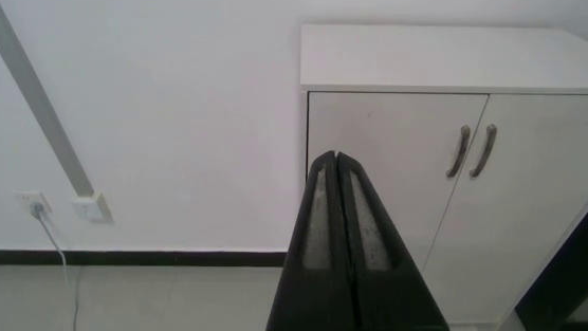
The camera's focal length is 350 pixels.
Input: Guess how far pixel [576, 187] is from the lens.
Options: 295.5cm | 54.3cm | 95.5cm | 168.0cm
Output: 54.3cm
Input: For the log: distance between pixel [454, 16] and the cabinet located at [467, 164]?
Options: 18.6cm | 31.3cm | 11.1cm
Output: 31.3cm
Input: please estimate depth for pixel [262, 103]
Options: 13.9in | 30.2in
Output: 30.2in
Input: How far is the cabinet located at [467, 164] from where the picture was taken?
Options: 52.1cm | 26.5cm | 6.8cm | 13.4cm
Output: 52.1cm
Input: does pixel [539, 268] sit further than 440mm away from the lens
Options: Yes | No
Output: Yes
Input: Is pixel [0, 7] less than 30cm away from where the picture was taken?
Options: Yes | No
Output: No
